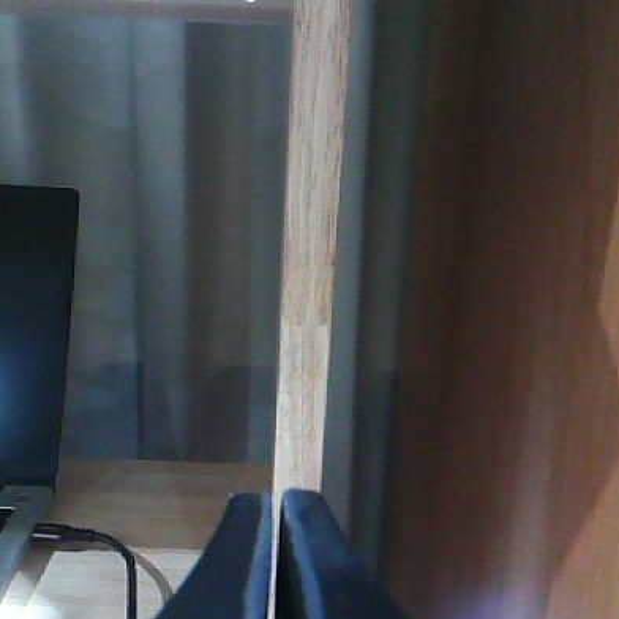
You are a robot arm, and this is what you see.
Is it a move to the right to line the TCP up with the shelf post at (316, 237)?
Yes
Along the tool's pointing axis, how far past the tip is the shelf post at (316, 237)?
The shelf post at (316, 237) is 155 mm ahead.
